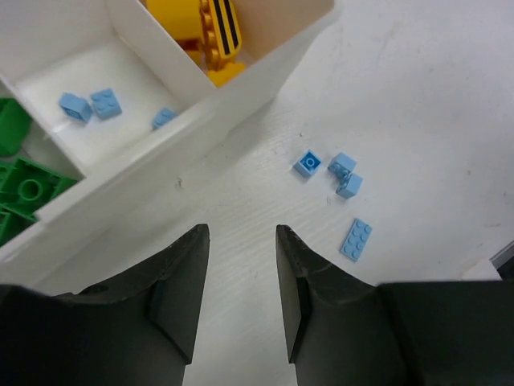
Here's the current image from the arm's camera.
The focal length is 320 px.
<question>What depth does the camera see the green brick near 14,121 at in mm? Leave out the unit.</question>
<answer>197</answer>
<question>does the gripper need to shift right to line up with the green brick near 14,121
Answer yes or no.</question>
<answer>no</answer>
